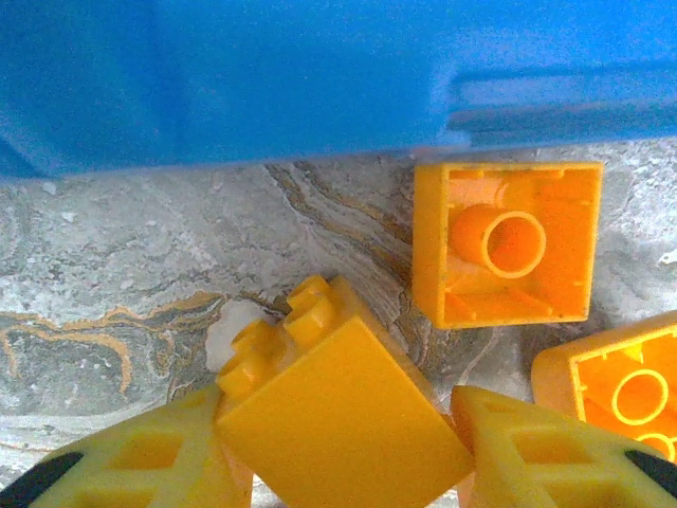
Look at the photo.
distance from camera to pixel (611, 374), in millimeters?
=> 89 millimeters
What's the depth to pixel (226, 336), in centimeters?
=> 9.9 centimeters
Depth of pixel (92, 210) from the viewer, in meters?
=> 0.091 meters
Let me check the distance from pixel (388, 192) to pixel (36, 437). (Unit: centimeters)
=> 10.3 centimeters
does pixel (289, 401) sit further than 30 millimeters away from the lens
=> Yes
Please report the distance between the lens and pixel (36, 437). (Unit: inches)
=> 3.9 inches
